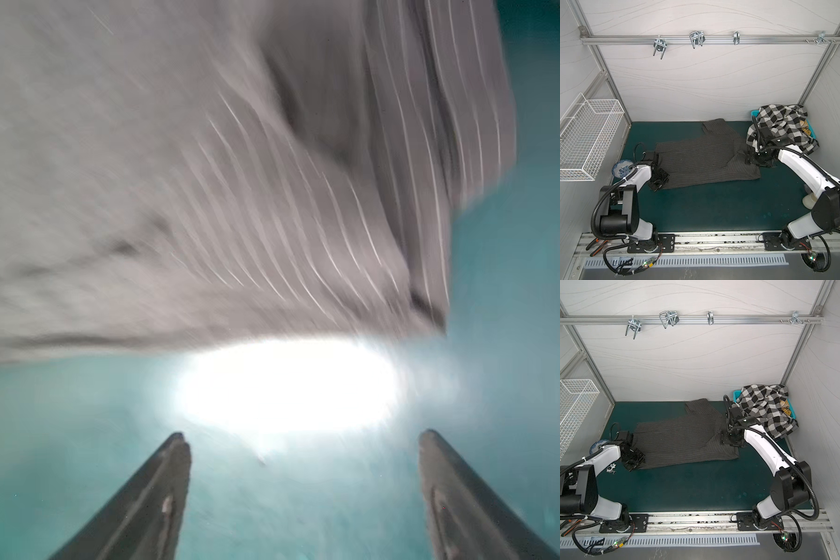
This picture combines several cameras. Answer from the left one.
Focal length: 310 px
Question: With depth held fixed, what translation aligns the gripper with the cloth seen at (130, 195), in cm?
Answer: Left by 11.7 cm, up by 3.0 cm.

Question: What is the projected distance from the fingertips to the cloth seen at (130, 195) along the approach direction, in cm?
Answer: 17.5 cm.

